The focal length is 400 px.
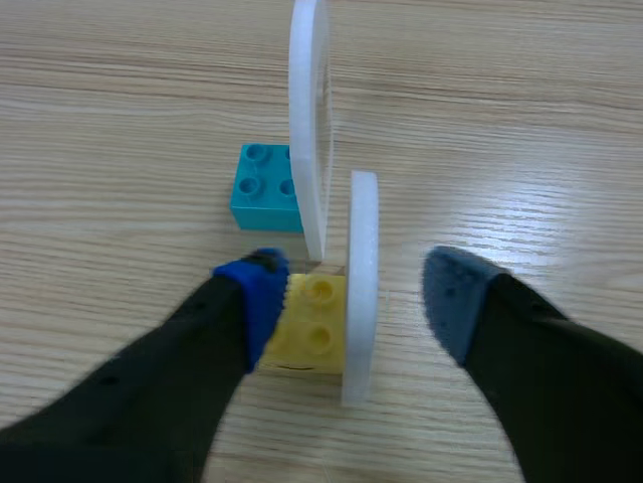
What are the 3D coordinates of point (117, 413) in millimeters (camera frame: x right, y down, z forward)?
(-33, 26, 63)

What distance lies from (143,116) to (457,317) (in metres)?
0.181

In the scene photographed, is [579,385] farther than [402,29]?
No

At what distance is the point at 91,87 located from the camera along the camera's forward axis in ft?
0.694

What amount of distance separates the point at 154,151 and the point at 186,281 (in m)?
0.073

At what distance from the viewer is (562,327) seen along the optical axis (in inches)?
3.25

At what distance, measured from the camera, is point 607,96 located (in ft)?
0.685

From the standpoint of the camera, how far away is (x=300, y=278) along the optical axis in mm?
136

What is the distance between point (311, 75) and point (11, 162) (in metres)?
0.175

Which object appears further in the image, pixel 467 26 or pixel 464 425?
pixel 467 26

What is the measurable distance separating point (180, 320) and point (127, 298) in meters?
0.086

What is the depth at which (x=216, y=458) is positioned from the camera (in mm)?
137

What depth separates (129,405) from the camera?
65 mm

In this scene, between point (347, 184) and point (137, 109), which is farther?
point (137, 109)

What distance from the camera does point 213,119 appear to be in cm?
20.1

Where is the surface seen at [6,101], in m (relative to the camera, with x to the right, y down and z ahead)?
(-0.169, -0.079, 0.207)

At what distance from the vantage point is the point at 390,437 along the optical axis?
0.458 ft
